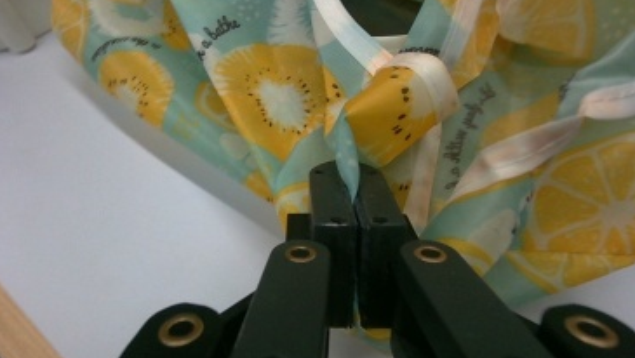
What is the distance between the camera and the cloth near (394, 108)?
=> ~91mm
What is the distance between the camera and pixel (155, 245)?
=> ~152mm
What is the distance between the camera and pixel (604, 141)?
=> ~108mm
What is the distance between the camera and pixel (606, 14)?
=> ~123mm
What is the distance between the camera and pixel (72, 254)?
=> ~152mm
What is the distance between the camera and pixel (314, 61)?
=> ~148mm
